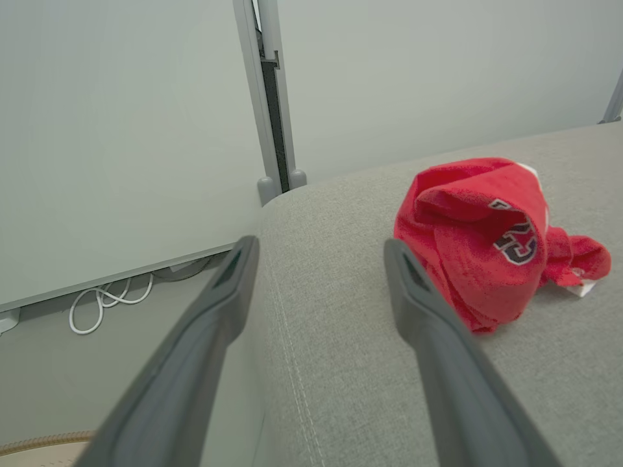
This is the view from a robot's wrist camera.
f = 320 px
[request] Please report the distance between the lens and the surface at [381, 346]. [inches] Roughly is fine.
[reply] 9
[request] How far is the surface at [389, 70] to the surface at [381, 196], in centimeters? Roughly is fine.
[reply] 44
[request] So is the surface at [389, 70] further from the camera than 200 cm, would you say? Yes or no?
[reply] No.
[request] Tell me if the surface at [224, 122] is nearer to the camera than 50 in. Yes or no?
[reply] Yes.
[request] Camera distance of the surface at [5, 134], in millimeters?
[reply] 553
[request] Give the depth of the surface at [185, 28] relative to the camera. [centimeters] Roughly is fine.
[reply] 55
